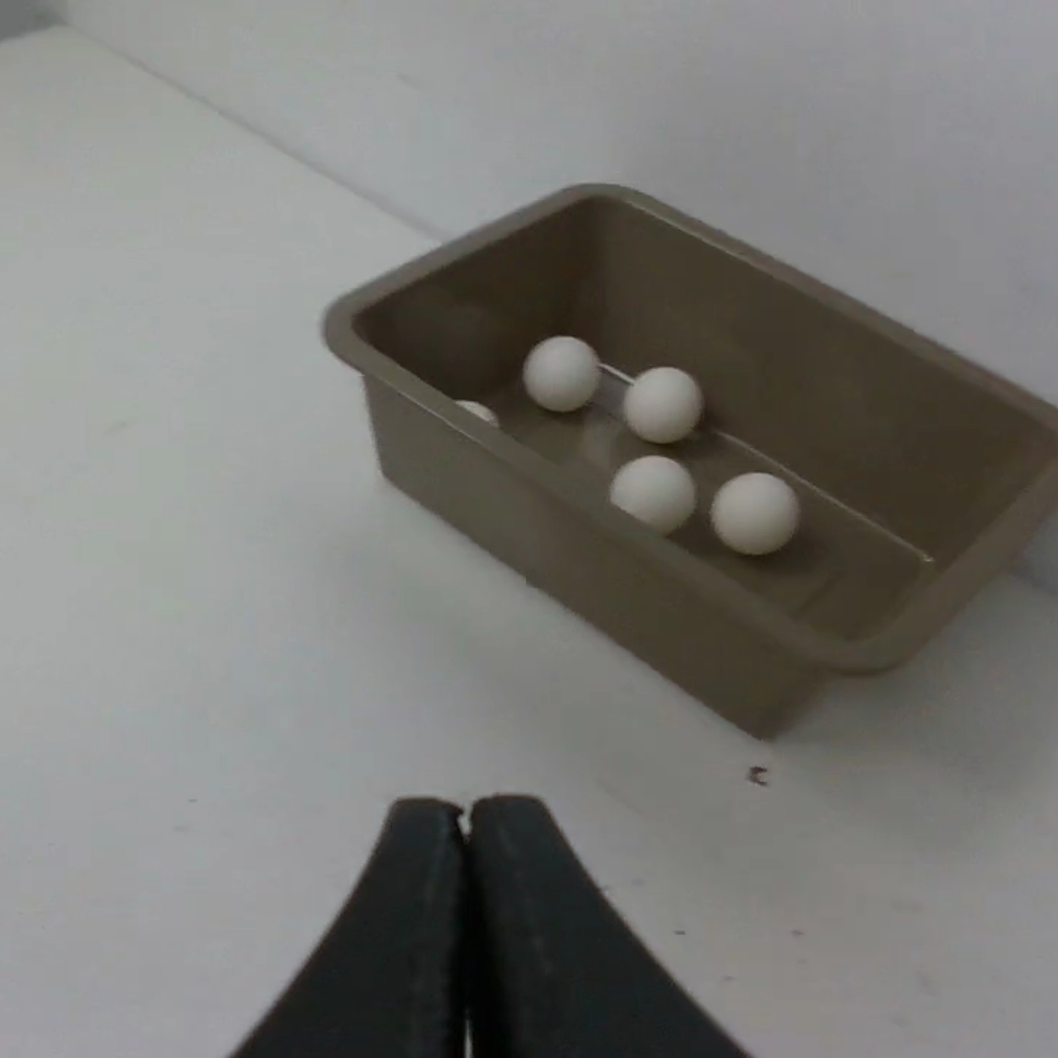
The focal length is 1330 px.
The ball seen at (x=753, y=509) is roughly 4.1 centimeters across.
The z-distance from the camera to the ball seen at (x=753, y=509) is 63.2 centimeters.
